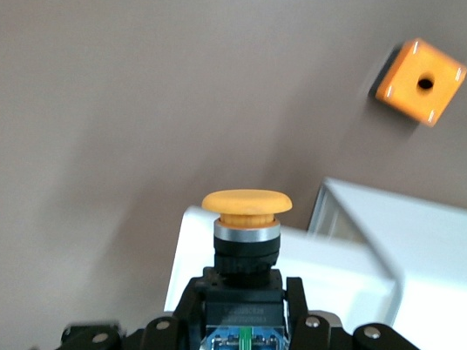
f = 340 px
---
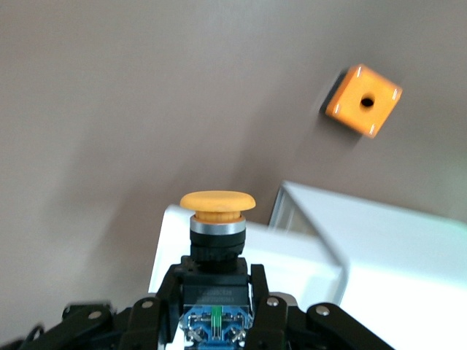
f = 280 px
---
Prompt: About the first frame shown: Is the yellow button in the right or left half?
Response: Right.

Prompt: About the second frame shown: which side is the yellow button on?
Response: Right.

